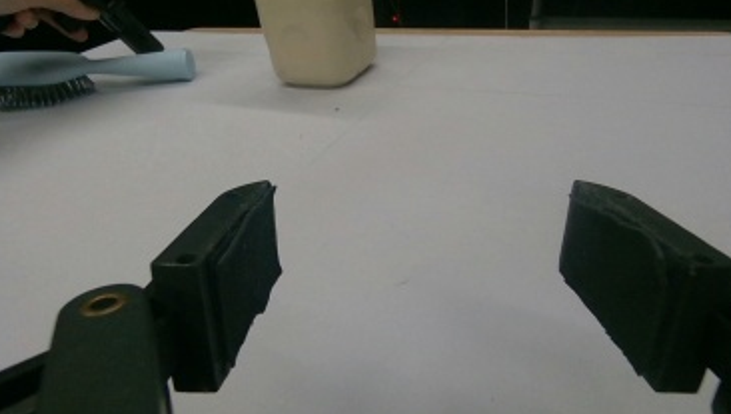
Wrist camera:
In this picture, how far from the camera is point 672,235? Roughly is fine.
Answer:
7 centimetres
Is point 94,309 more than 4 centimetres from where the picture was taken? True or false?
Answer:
True
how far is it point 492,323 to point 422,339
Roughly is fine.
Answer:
3 centimetres
